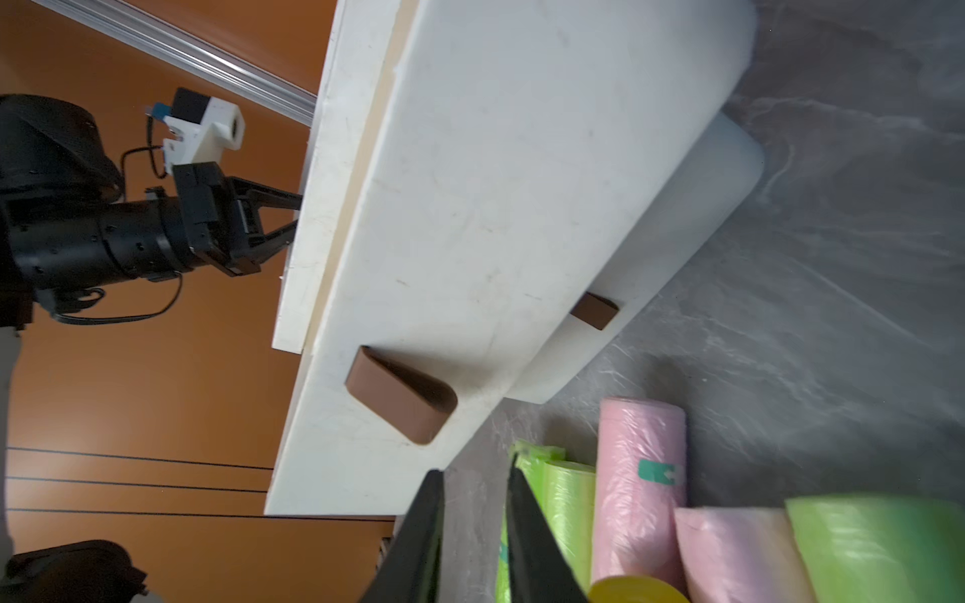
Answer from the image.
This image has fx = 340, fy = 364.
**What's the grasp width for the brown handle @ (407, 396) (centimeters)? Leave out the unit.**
1.9

